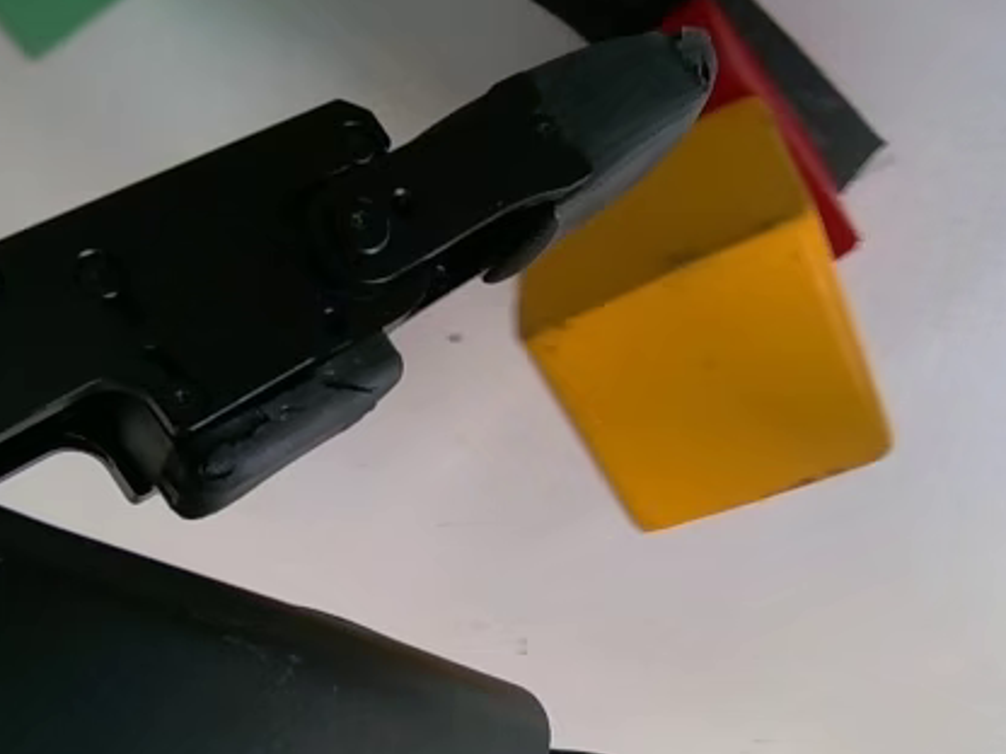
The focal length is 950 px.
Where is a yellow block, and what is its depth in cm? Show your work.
Location: (714, 327)
Opposite edges: (557, 395), (834, 268)
Span in pixels = √((834 − 557)² + (395 − 268)²) = 305 px
Actual span ≈ 4.4 cm
Distance from the camera = focal length × actual span ÷ span in pixels = 950 × 4.4 ÷ 305 = 13.7 cm
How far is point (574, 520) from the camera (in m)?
0.303
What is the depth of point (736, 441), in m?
0.153
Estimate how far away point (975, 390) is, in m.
0.263
